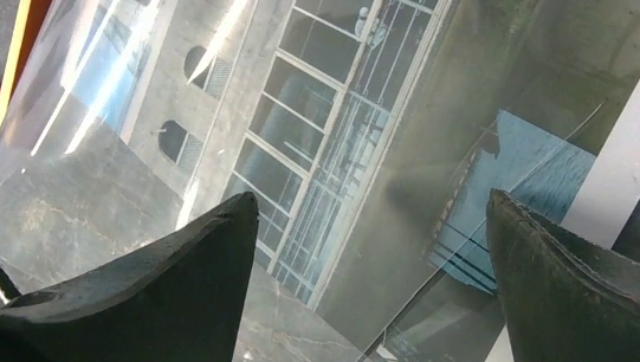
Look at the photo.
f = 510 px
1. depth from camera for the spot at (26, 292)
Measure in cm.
35.1 cm.
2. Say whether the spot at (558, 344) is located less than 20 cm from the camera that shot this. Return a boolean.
True
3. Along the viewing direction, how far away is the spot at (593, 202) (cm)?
13.1 cm.
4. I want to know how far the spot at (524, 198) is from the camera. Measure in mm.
143 mm.
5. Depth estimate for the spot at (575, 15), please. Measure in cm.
13.1 cm.
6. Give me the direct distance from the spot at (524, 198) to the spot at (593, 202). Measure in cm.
1.9 cm.
